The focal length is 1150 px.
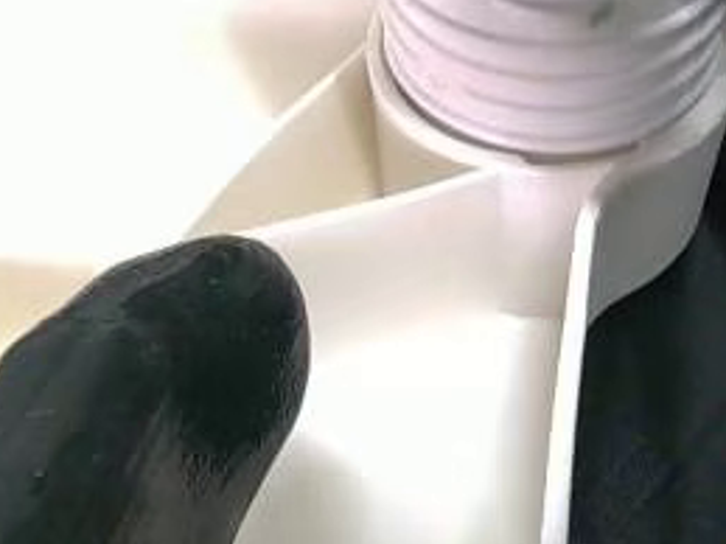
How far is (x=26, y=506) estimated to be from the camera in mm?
65

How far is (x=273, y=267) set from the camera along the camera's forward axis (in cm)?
9.9

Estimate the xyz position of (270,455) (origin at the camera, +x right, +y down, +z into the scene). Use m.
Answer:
(-0.007, 0.015, 0.097)

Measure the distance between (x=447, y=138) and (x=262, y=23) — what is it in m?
0.060

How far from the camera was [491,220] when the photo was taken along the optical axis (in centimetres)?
19.4

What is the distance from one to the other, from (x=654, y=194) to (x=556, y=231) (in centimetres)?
1.9

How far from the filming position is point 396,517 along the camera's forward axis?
0.618 ft

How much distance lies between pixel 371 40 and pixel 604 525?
0.307 ft

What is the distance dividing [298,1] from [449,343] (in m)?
0.076

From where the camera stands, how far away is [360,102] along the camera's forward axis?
0.683 ft

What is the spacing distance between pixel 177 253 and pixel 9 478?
0.030 meters

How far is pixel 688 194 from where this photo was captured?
20.3 centimetres

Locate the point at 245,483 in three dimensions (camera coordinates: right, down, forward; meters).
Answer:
(-0.008, 0.016, 0.089)

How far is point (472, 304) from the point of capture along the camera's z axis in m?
0.206

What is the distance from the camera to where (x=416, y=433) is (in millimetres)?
197

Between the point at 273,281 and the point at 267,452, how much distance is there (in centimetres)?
1.4

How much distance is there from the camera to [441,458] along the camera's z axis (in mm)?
193

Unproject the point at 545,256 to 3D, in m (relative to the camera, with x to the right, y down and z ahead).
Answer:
(0.032, -0.003, 0.197)
